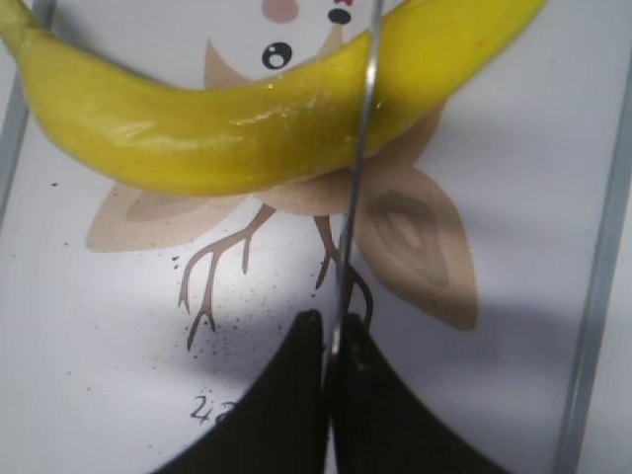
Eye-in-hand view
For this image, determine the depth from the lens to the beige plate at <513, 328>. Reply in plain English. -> This image doesn't seem to have a beige plate in it.
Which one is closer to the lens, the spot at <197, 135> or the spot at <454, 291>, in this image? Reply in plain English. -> Of the two, the spot at <197, 135> and the spot at <454, 291>, the one nearest the camera is the spot at <197, 135>.
